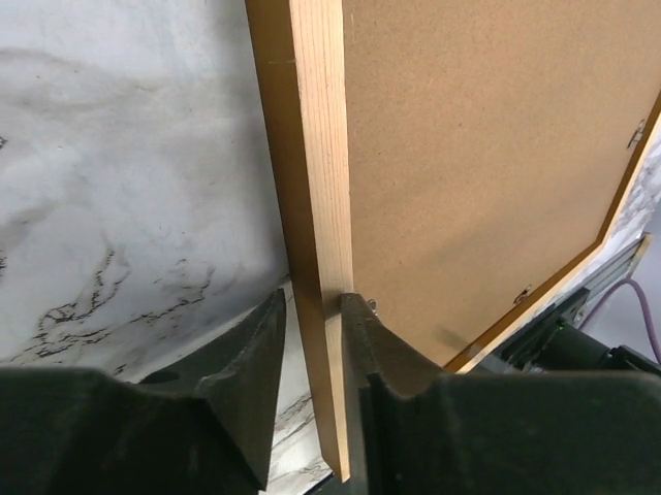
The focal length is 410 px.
### Pick the nearer of pixel (626, 242) and pixel (44, 144). Tell me briefly.
Closer: pixel (44, 144)

### What depth does the camera see pixel (363, 182) at (cm)? Tell me briefly.
Looks like 14.4 cm.

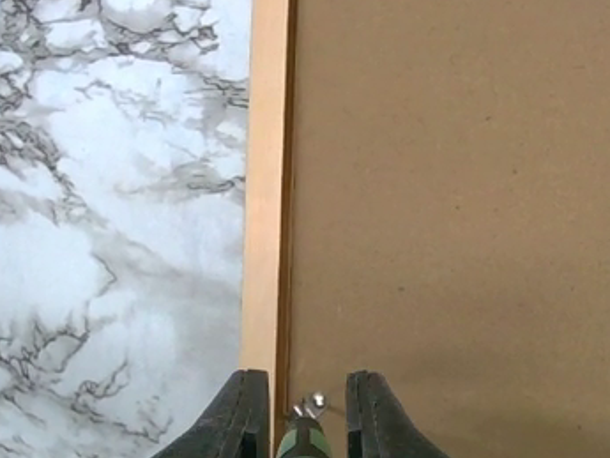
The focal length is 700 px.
### What depth does the camera see pixel (366, 223) at (cm)? Tell me briefly.
Looks like 23.7 cm.

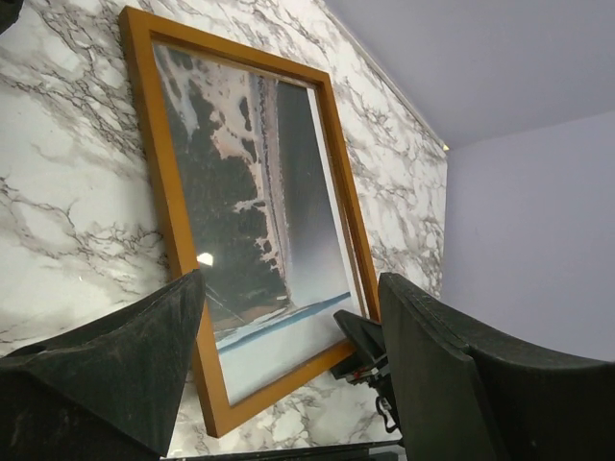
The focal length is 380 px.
### What depth does the camera see pixel (431, 382) at (cm)? Tell me briefly.
Looks like 9.1 cm.

